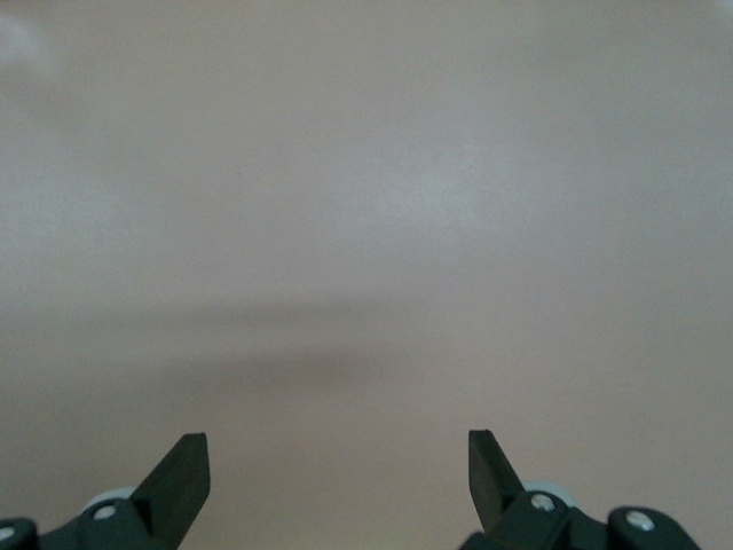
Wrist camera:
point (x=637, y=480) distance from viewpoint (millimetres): 670
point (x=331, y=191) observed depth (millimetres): 639
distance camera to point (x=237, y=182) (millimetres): 638
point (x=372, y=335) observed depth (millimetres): 654
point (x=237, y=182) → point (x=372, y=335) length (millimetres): 296
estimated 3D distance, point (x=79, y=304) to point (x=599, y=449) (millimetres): 810
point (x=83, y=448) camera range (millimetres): 667
